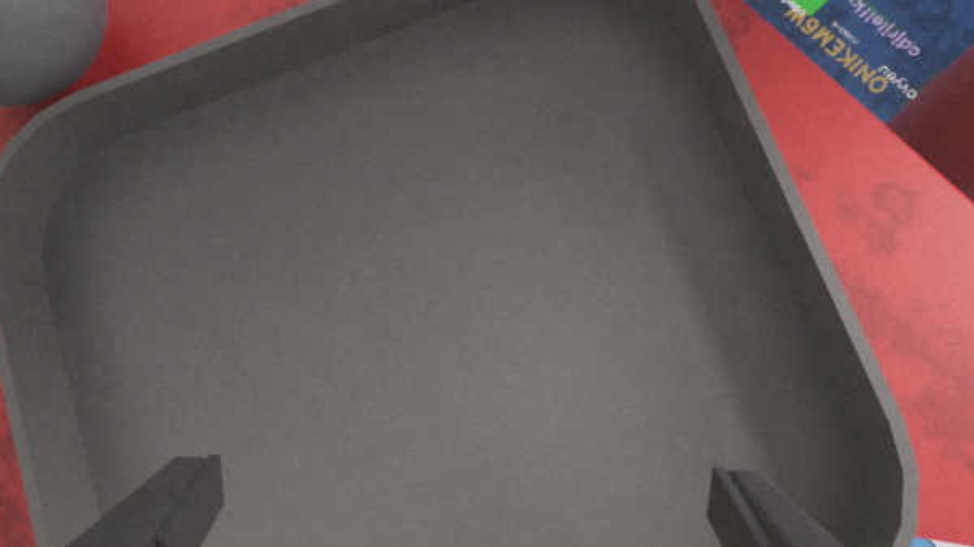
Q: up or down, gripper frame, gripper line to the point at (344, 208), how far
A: Up: 1.1 inches.
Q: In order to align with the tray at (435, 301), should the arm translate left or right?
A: Left.
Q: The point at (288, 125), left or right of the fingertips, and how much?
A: Left: 2.5 inches.
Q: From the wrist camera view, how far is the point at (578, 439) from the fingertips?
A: 4.0 inches.
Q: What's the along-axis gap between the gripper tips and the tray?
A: 4.4 inches.
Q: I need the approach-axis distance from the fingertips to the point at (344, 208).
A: 5.1 inches.
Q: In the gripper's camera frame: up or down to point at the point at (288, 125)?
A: Up.
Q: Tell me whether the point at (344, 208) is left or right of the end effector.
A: Left.
